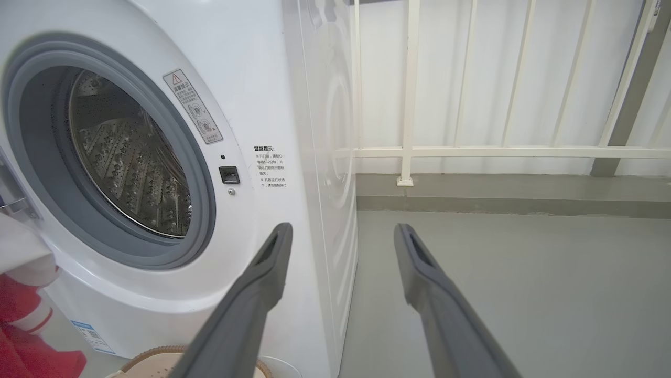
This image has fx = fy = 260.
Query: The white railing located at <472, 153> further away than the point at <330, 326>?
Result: Yep
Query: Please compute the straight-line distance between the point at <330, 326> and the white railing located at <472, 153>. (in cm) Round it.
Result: 107
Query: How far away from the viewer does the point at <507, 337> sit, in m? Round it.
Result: 0.61
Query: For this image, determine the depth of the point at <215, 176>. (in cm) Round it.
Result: 33
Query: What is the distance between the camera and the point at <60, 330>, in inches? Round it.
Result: 29
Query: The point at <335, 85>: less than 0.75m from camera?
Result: Yep
